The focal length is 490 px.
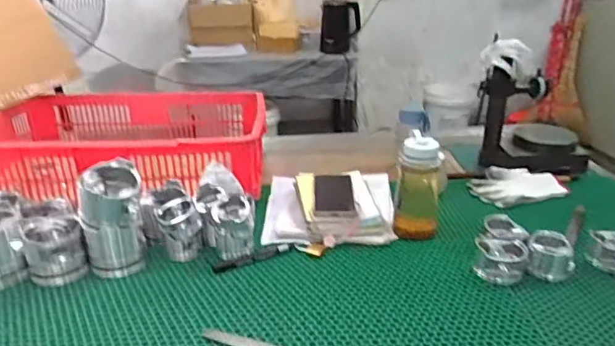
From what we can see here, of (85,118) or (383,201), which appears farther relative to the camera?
(85,118)

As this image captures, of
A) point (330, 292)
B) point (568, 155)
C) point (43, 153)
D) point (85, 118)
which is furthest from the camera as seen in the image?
point (85, 118)

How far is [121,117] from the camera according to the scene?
4.368 feet

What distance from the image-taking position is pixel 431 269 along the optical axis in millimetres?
783

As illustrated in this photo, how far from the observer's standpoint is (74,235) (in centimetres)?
77.6

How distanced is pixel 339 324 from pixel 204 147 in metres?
0.452

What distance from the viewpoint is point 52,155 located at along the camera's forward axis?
93.6 centimetres

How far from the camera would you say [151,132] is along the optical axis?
135.0cm

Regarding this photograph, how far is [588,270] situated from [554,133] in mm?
506

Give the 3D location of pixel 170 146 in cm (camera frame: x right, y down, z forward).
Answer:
(-26.4, -5.1, 94.2)

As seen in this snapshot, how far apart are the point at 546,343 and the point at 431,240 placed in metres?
0.263

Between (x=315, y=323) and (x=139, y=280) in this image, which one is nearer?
(x=315, y=323)

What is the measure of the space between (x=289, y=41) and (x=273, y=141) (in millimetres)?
1344

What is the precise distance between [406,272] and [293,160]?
1.995 feet

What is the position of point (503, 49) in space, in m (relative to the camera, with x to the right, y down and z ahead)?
(0.444, -0.279, 1.109)

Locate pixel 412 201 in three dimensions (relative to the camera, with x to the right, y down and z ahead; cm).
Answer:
(18.5, 5.1, 86.7)

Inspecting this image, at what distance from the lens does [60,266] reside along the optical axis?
0.765 meters

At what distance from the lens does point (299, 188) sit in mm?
973

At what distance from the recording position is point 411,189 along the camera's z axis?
0.857 meters

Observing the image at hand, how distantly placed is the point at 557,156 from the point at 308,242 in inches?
26.36

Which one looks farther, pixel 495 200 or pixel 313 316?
pixel 495 200

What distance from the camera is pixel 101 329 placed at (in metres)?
0.661

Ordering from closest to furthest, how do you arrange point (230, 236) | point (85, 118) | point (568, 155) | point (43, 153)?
1. point (230, 236)
2. point (43, 153)
3. point (568, 155)
4. point (85, 118)
